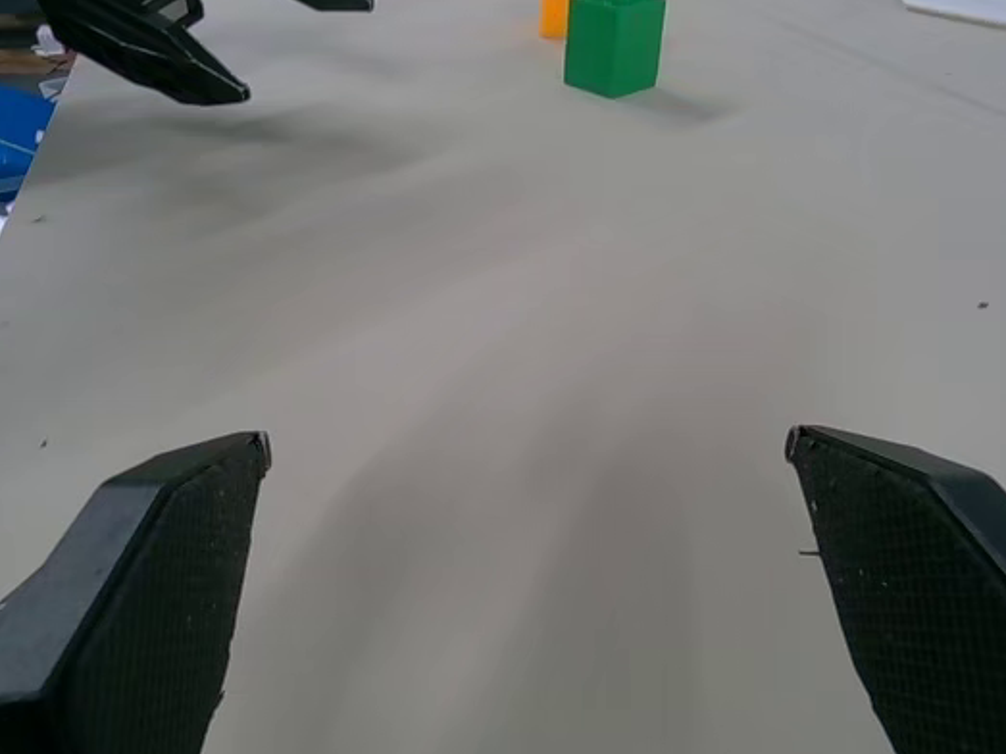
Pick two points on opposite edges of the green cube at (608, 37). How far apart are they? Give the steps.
Actual size ~ 4.2 cm
Opposite edges: (569, 34), (661, 42)
Size in pixels = sqrt((661 - 569)**2 + (42 - 34)**2) = 92 px
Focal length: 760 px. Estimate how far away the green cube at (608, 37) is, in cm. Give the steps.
Depth = focal length * actual size / size in pixels = 760 * 4.2 / 92 = 34.7 cm
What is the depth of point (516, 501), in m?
0.152
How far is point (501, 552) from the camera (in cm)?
14.2
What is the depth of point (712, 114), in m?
0.330
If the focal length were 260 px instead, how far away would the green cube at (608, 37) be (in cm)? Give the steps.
Depth = focal length * actual size / size in pixels = 260 * 4.2 / 92 = 11.9 cm
